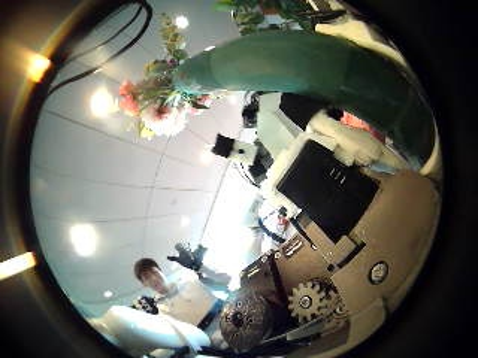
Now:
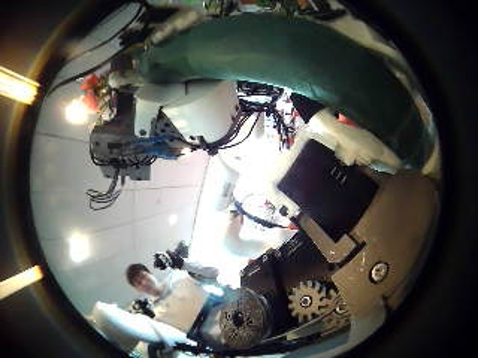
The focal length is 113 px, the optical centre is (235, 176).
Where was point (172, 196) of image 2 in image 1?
[188, 198]
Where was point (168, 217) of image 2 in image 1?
[181, 218]
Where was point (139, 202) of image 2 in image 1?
[156, 200]
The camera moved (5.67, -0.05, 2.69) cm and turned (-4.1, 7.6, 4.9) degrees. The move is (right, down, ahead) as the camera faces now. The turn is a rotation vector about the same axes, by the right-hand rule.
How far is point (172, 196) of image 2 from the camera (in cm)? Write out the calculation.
Match in image 1: (188, 198)
Lens distortion: too large to triangulate
Depth ≈ 223.5 cm
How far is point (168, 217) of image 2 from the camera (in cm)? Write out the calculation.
Match in image 1: (181, 218)
Lens distortion: too large to triangulate
Depth ≈ 217.2 cm
